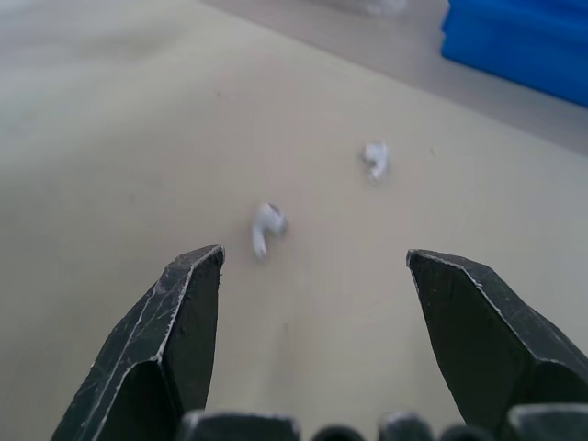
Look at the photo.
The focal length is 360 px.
So how far is point 187,304 from point 194,292 (centimetres)?

0.5

Compute the depth of point 403,75 in camera coordinates. (Unit: centimetres)

31.2

Give the depth of point 501,37 relative to the camera. (Unit: centimetres)

31.7

How far off is point 403,75 from point 243,226 (centimetres)?

21.6

I'd like the distance from the camera to point 194,292. (Unit: centimetres)

7.5

How far off is point 501,37 from point 461,299 (centimetres)?

33.6

How much distance separates the camera from point 461,299 (centimetres)?

7.6

